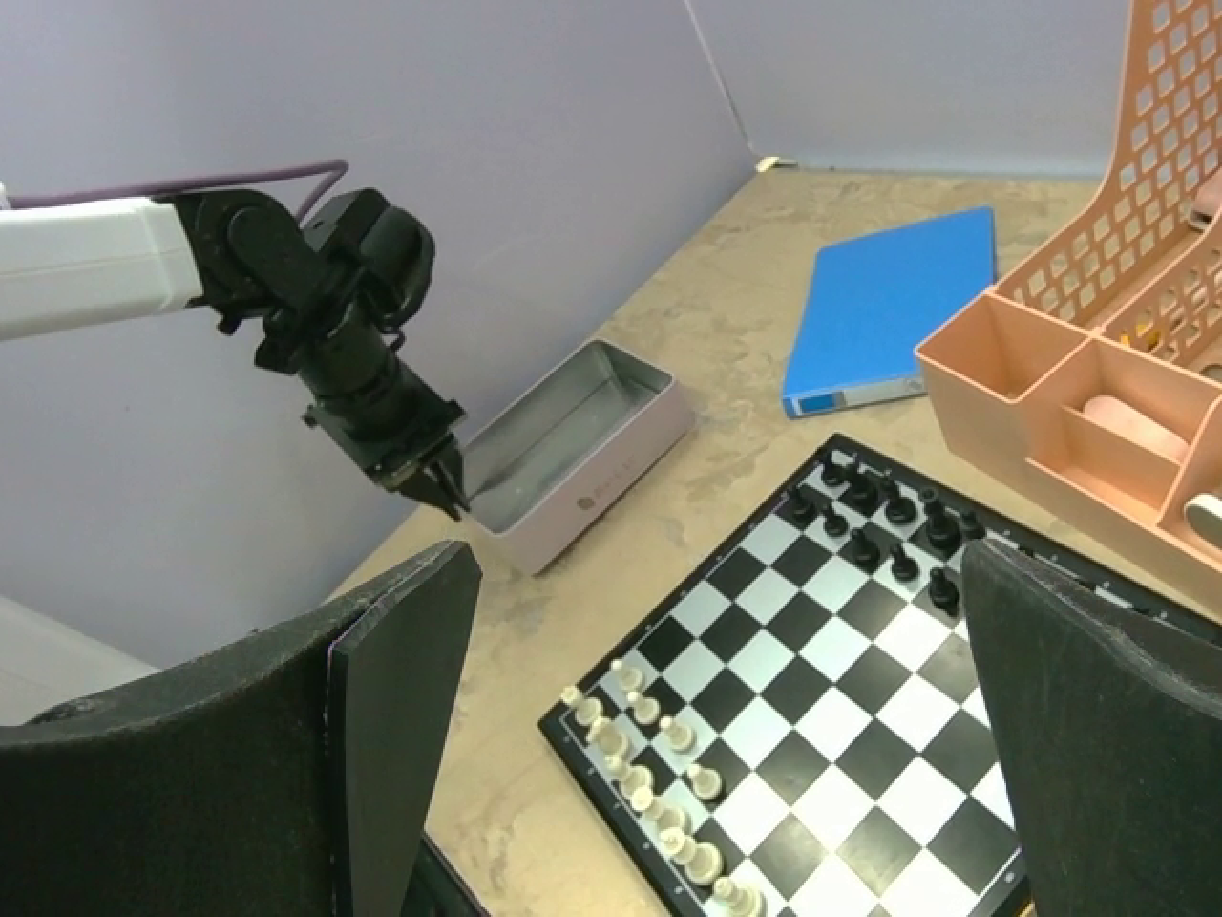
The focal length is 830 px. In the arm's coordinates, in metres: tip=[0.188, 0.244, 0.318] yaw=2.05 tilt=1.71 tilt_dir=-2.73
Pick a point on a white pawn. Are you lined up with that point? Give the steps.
White pawn: at (701, 778)
Where the gripper would land if it went straight down: below the picture
Offset right in the picture ≈ -0.134 m
Offset up in the picture ≈ 0.113 m
Picture right, in the arm's axes = (cos(yaw), sin(yaw)) = (cos(2.05), sin(2.05)) = (-0.461, 0.887)
Picture up, in the arm's axes = (-sin(yaw), cos(yaw)) = (-0.887, -0.461)
Move = offset right × picture right + offset up × picture up = -0.134 × (-0.461, 0.887) + 0.113 × (-0.887, -0.461) = (-0.038, -0.171) m
Goal = tip + move = (0.188, 0.244) + (-0.038, -0.171) = (0.150, 0.073) m
Length of the move = √((-0.038)² + (-0.171)²) = 0.175 m
Lined up (within 0.02 m)? 0.175 ≥ 0.02, so no
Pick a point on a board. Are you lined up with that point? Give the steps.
Board: at (802, 654)
Where the gripper would land if it went straight down: below the picture
Offset right in the picture ≈ -0.076 m
Offset up in the picture ≈ 0.181 m
Picture right, in the arm's axes = (cos(yaw), sin(yaw)) = (cos(2.05), sin(2.05)) = (-0.461, 0.887)
Picture up, in the arm's axes = (-sin(yaw), cos(yaw)) = (-0.887, -0.461)
Move = offset right × picture right + offset up × picture up = -0.076 × (-0.461, 0.887) + 0.181 × (-0.887, -0.461) = (-0.126, -0.151) m
Goal = tip + move = (0.188, 0.244) + (-0.126, -0.151) = (0.062, 0.093) m
Length of the move = √((-0.126)² + (-0.151)²) = 0.197 m
Lined up (within 0.02 m)? 0.197 ≥ 0.02, so no
